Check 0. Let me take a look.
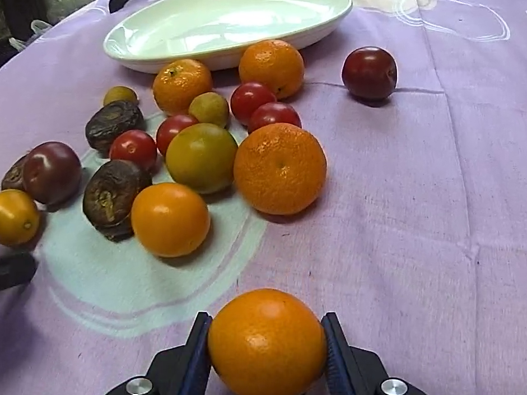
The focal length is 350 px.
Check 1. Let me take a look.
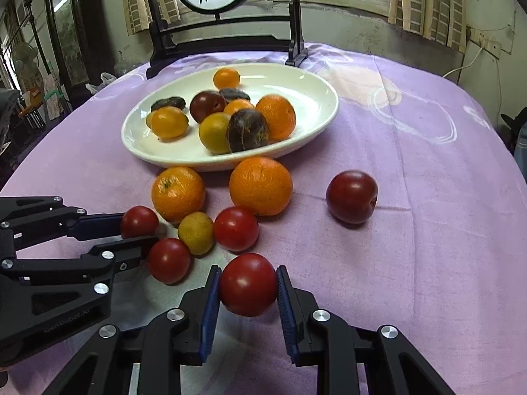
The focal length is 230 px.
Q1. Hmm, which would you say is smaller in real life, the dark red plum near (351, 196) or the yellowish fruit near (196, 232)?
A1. The yellowish fruit

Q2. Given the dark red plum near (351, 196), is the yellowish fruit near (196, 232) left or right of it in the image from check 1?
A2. Left

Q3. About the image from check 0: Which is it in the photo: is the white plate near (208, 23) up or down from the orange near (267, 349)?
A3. Up

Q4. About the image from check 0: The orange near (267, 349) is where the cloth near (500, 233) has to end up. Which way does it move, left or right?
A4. Left

